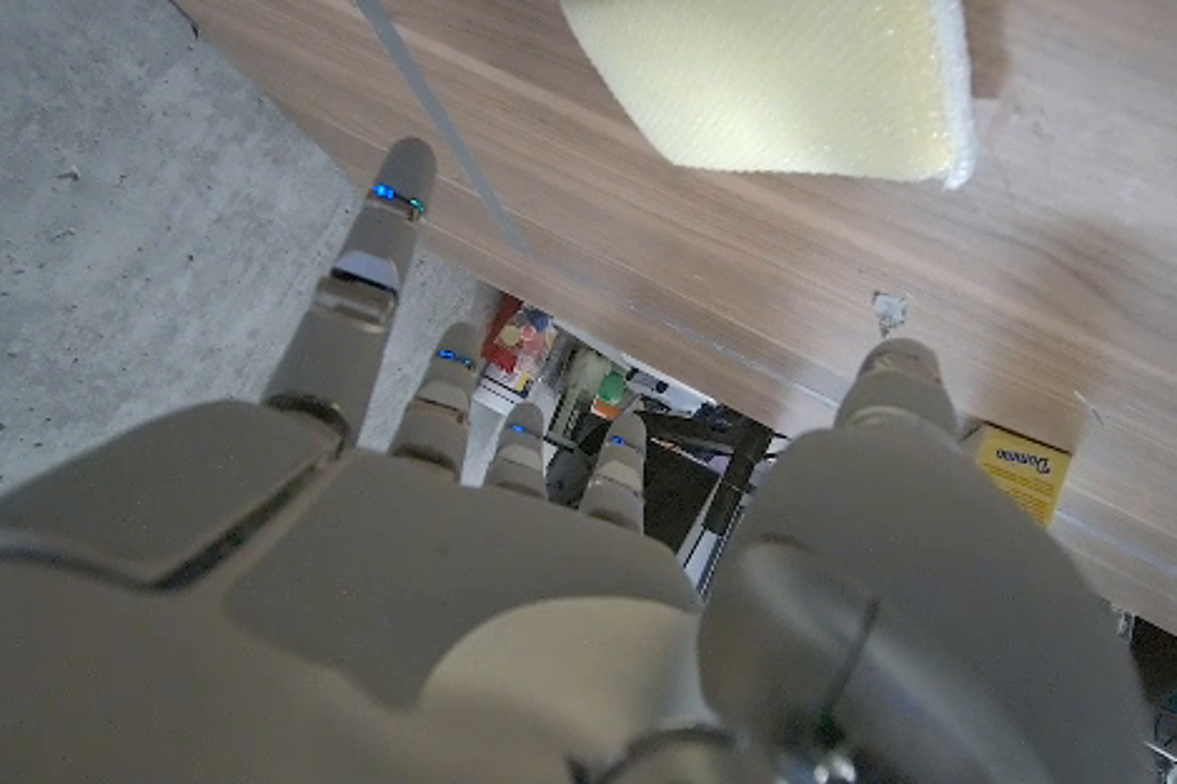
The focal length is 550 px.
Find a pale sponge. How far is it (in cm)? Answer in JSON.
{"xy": [770, 33], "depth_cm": 13.3}
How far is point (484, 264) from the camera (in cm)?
65.8
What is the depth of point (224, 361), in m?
0.55
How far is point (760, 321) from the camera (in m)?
0.37
